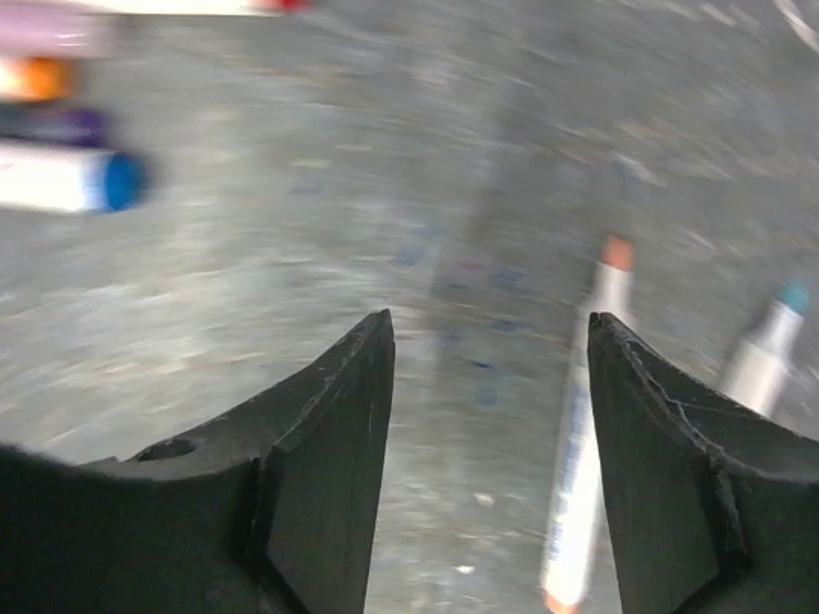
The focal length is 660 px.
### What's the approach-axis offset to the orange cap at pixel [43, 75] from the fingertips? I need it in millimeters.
About 51 mm, forward only.

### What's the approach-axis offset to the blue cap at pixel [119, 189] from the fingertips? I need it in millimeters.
About 35 mm, forward only.

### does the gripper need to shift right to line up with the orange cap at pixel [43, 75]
no

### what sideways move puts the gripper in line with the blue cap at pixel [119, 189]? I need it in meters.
Probably 0.09 m left.

